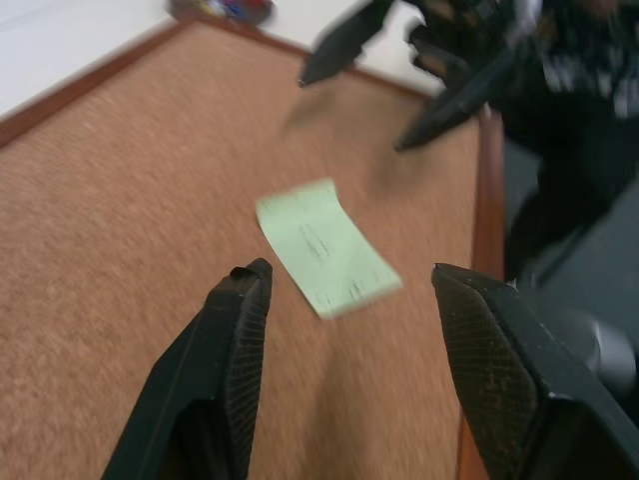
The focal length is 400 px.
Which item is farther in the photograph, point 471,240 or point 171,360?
point 471,240

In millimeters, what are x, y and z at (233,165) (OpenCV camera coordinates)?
(-51, -46, 234)

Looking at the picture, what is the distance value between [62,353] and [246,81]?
22.8cm

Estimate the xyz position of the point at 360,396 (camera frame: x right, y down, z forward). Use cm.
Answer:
(1.7, 6.1, 15.8)

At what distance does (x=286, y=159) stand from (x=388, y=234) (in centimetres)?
8.0

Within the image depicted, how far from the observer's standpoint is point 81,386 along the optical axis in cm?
14.0

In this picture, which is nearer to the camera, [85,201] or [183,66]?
[85,201]

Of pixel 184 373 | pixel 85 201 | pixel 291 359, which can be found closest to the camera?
pixel 184 373

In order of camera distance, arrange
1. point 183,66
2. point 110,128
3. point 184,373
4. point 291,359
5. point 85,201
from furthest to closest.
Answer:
point 183,66 > point 110,128 > point 85,201 > point 291,359 > point 184,373

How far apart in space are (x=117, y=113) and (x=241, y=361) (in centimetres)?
23.0

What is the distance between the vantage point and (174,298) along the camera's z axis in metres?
0.17

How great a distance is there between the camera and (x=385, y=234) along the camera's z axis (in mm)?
223

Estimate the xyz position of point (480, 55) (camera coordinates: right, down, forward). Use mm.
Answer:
(83, -98, 202)

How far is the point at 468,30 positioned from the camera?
0.665ft

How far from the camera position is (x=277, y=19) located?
41.1 cm

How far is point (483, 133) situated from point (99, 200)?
1.047 feet

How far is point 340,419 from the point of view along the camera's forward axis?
0.15m

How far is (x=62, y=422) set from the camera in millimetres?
132

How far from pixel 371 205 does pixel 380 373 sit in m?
0.10

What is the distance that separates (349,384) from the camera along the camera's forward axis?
0.526 feet

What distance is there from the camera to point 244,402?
71 millimetres

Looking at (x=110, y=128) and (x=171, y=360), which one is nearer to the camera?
(x=171, y=360)

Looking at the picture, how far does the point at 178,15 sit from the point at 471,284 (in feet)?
1.30
